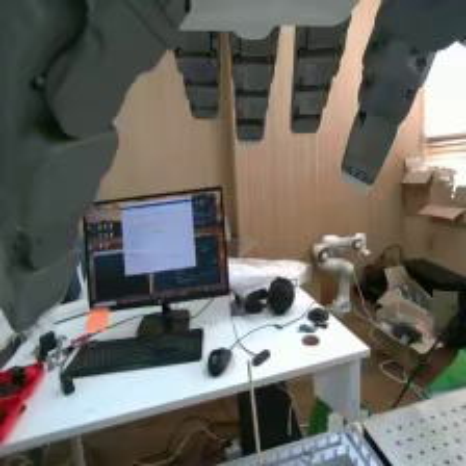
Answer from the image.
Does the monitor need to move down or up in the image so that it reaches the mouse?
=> down
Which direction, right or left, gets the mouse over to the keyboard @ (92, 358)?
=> left
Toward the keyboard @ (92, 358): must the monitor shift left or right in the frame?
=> left
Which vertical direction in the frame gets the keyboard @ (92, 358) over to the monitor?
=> up
